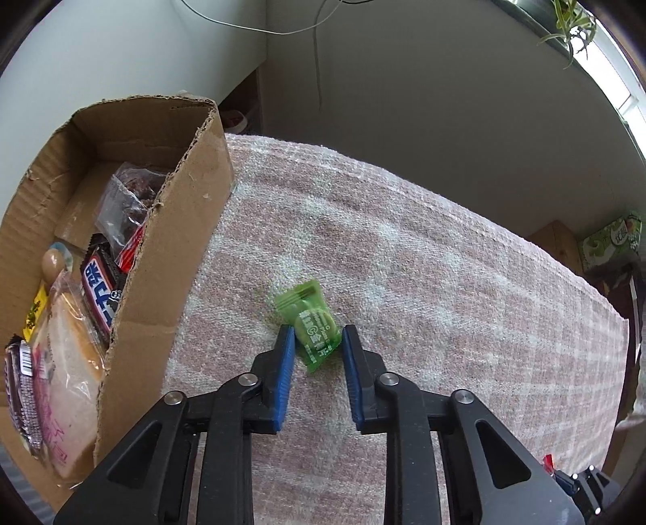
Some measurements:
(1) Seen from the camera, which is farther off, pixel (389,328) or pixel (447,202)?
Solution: Pixel (447,202) is the farther one.
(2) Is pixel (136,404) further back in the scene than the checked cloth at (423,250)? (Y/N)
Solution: N
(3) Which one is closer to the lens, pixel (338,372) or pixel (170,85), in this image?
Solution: Pixel (338,372) is closer.
